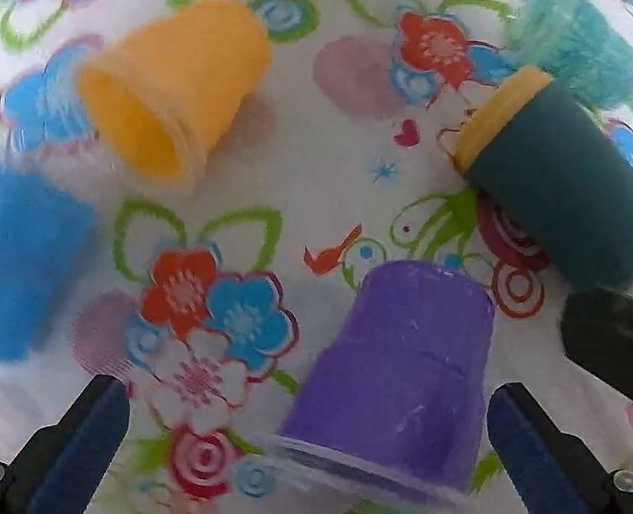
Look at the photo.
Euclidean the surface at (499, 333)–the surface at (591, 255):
56 mm.
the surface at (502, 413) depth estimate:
105 mm.
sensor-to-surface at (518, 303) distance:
200 mm.
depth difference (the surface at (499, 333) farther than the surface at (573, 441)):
113 mm.
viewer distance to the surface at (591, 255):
174 mm.
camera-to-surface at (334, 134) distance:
221 mm.
